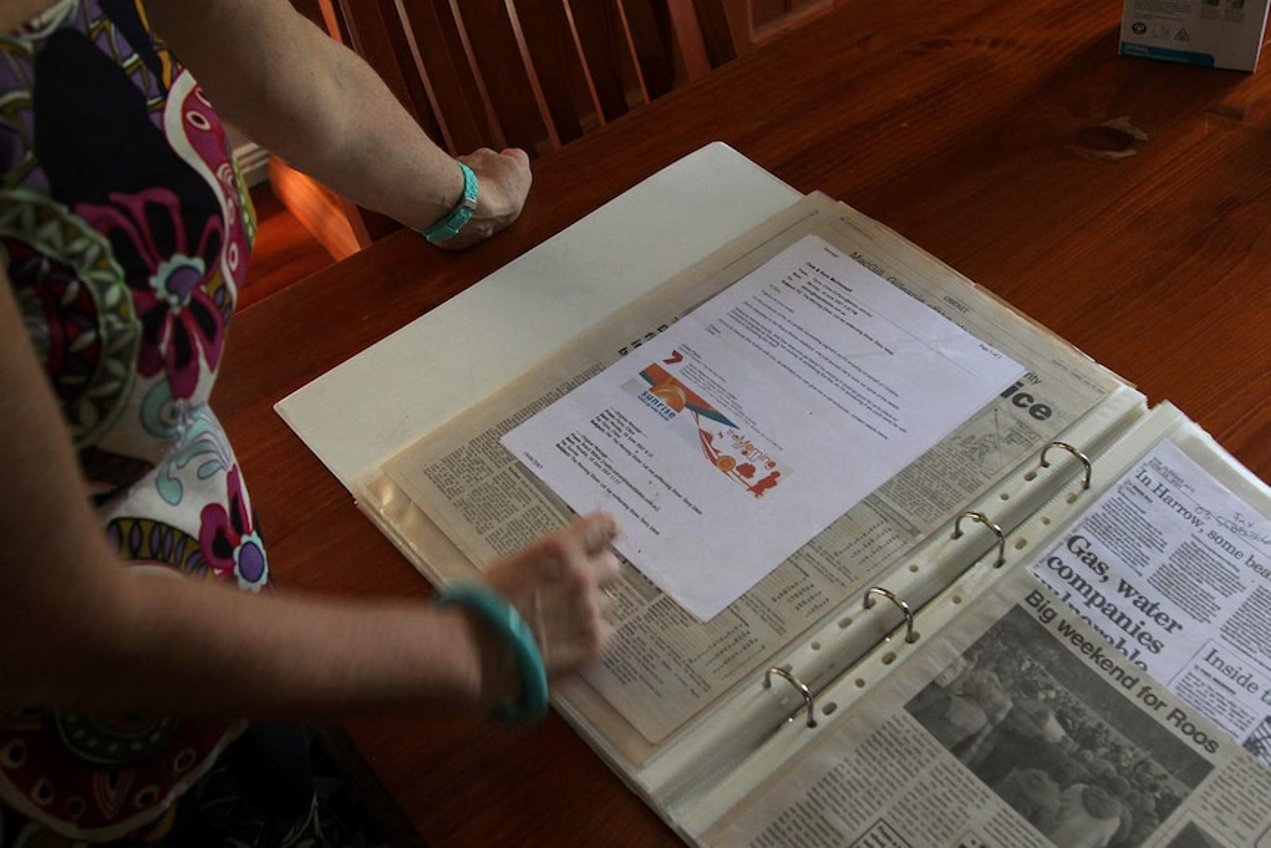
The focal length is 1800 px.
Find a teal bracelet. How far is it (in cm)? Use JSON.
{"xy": [515, 640], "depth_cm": 89.7}
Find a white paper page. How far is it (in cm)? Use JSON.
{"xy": [760, 422], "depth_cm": 108.9}
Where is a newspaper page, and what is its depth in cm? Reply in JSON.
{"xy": [832, 562], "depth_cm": 102.2}
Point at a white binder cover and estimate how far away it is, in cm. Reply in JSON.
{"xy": [531, 310], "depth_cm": 118.3}
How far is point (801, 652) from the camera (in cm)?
98.7
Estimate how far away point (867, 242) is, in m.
1.192
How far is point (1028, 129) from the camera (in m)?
1.265
